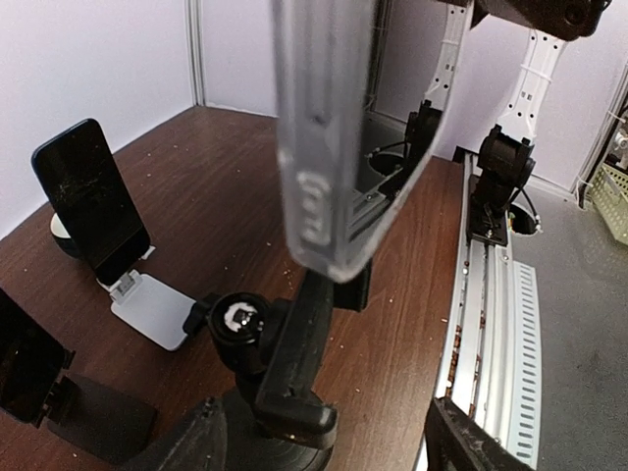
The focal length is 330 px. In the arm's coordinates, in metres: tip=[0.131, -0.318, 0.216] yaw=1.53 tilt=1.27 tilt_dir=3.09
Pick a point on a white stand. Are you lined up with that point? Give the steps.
White stand: pixel (153, 308)
Where the gripper would land if lowered vertically: (326, 416)
Offset right in the picture ≈ -0.186 m
Offset up in the picture ≈ 0.169 m
Picture right, in the arm's axes = (cos(yaw), sin(yaw)) = (cos(1.53), sin(1.53)) = (0.041, 0.999)
Picture up, in the arm's axes = (-sin(yaw), cos(yaw)) = (-0.999, 0.041)
Move = offset right × picture right + offset up × picture up = -0.186 × (0.041, 0.999) + 0.169 × (-0.999, 0.041) = (-0.176, -0.179) m
Target = tip + move = (0.131, -0.318) + (-0.176, -0.179) = (-0.045, -0.497) m
Distance to move = √((-0.176)² + (-0.179)²) = 0.251 m
Lined up (within 0.02 m)? 0.251 ≥ 0.02, so no
